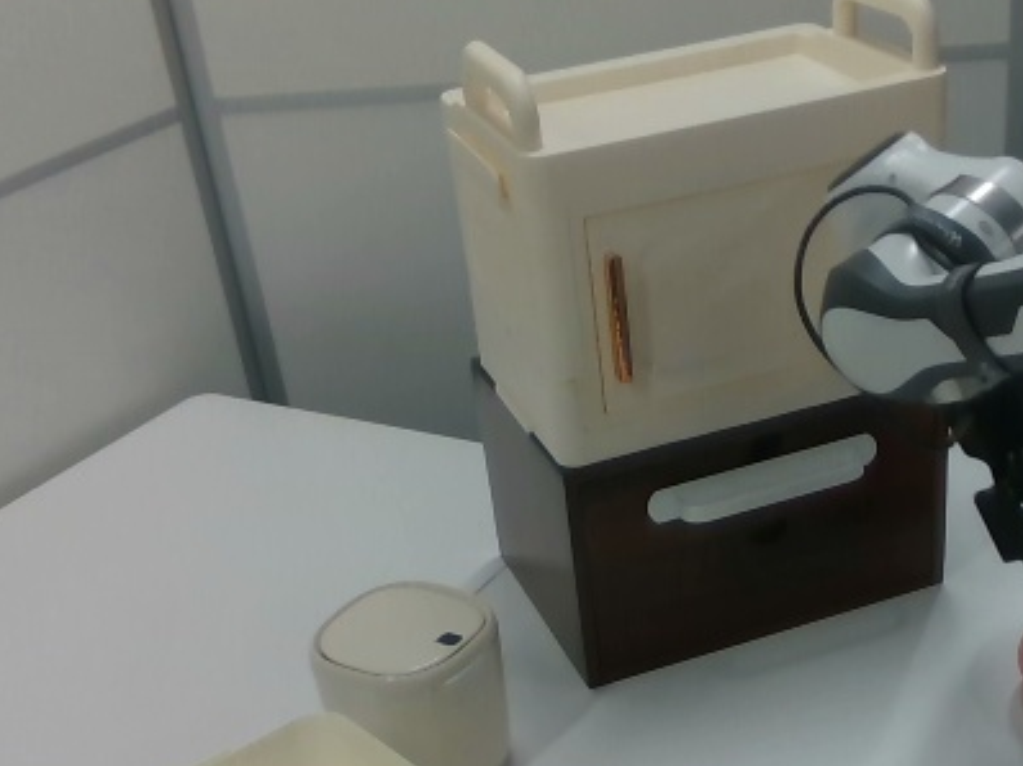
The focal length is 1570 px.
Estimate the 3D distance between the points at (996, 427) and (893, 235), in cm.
19.7
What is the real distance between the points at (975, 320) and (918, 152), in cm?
20.1
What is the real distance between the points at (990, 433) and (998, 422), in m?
0.010
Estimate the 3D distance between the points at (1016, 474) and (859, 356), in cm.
21.4
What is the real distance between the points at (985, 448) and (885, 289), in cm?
22.4
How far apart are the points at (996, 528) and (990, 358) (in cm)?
24.7
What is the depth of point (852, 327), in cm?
97.1
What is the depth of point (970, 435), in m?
1.134
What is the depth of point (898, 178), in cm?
103.3
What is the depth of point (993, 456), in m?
1.134
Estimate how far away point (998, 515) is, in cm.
112.5
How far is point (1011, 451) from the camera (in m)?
1.127
